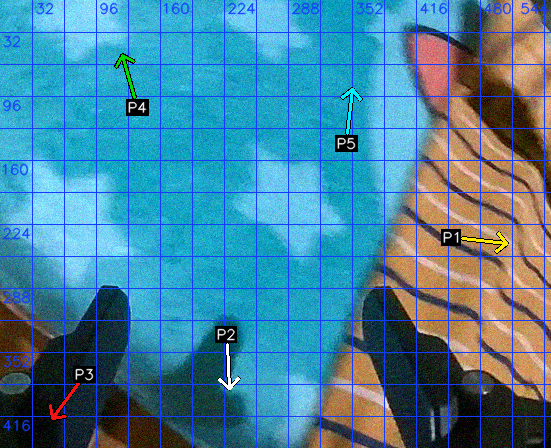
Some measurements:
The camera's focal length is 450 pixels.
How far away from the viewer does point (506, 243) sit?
28 cm
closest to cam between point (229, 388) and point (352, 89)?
Point (229, 388)
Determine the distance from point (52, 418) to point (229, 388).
14 cm
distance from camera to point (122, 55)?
22 cm
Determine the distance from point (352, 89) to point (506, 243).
15 cm
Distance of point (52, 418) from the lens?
7 cm
